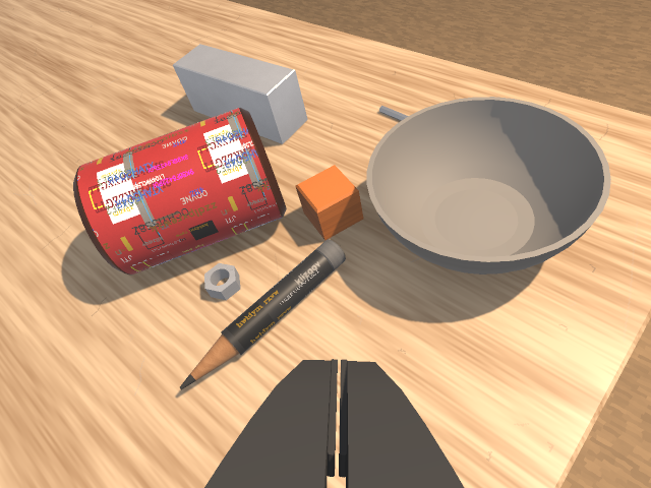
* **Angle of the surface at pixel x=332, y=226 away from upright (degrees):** 0°
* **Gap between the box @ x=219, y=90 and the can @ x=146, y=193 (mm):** 29 millimeters
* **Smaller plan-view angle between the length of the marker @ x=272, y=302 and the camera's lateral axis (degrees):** 44°
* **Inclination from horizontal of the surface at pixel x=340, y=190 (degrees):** 1°
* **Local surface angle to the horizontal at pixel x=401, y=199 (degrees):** 48°
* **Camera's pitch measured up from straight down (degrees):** 39°
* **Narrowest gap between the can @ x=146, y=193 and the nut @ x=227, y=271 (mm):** 13 millimeters
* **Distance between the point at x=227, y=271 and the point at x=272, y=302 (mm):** 46 millimeters
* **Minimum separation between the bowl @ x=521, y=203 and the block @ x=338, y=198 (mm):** 12 millimeters
